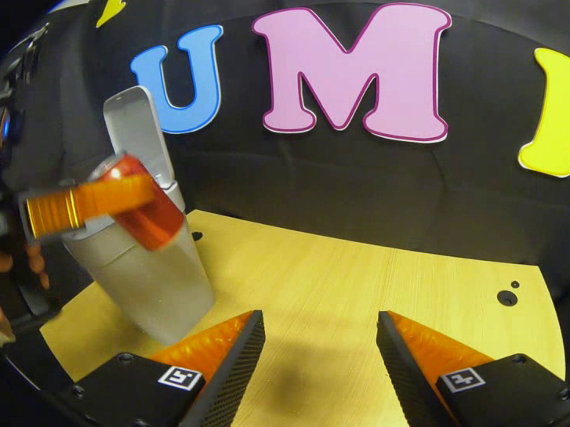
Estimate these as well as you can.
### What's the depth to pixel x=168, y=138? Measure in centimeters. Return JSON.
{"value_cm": 61.7}

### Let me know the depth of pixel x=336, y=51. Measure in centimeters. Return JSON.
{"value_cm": 33.2}

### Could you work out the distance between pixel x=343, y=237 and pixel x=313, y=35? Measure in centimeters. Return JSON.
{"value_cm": 52.7}

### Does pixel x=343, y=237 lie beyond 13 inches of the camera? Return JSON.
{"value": true}

